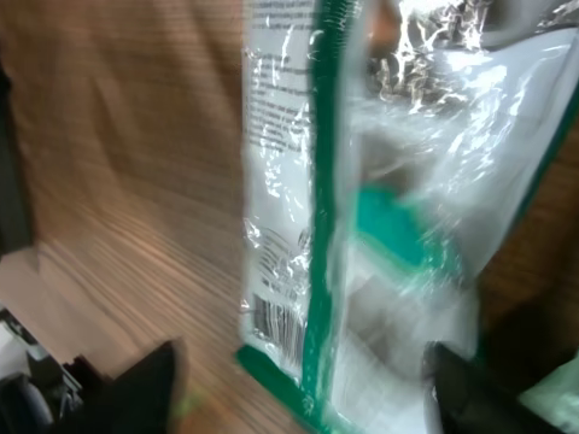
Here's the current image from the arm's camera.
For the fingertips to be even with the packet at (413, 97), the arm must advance 6.6 cm.
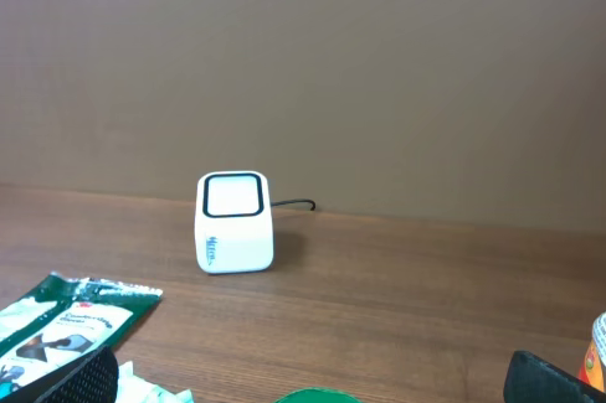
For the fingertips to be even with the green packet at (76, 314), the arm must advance 23.9 cm.
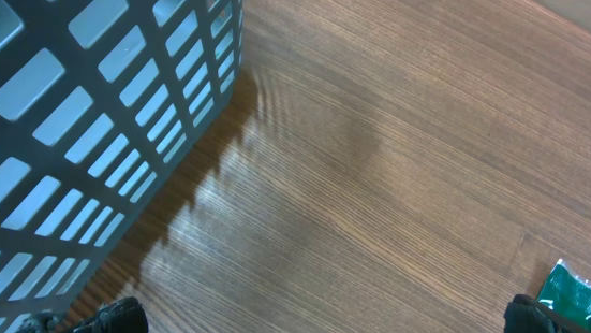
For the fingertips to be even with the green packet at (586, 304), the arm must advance 16.8 cm.
